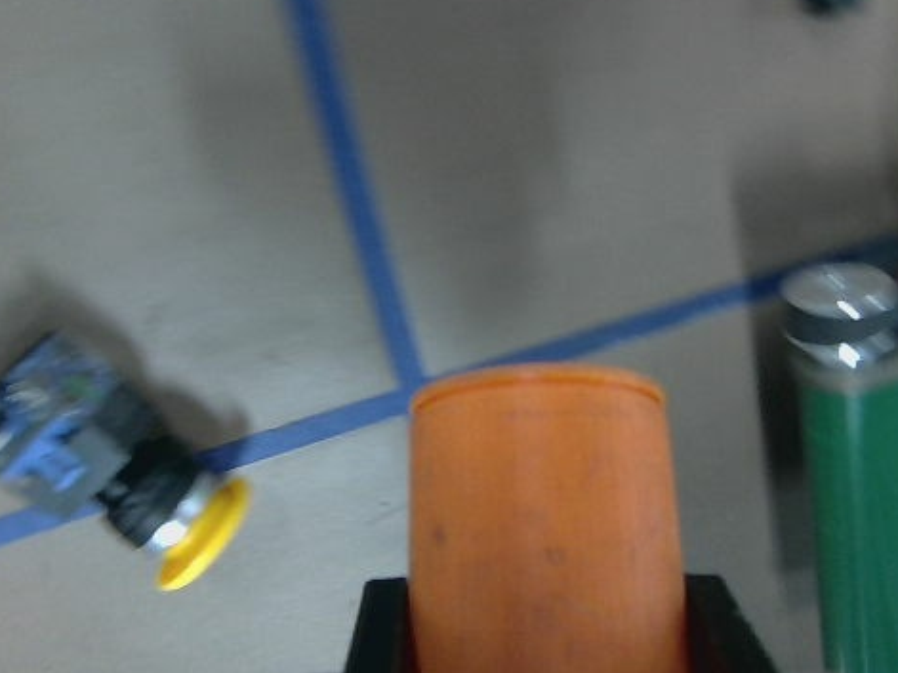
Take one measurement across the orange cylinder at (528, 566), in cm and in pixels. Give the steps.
Real size: about 4.3 cm
Opposite edges: (409, 570), (682, 563)
Size in the image = sqrt((682 - 409)^2 + (570 - 563)^2) = 273 px
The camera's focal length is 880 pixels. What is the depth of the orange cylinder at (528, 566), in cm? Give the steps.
Depth = focal length * real size / size in the image = 880 * 4.3 / 273 = 13.9 cm
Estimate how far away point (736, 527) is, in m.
0.343
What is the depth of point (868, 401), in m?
0.245
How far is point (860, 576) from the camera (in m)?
0.269
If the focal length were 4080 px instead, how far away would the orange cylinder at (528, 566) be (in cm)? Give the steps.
Depth = focal length * real size / size in the image = 4080 * 4.3 / 273 = 64.3 cm
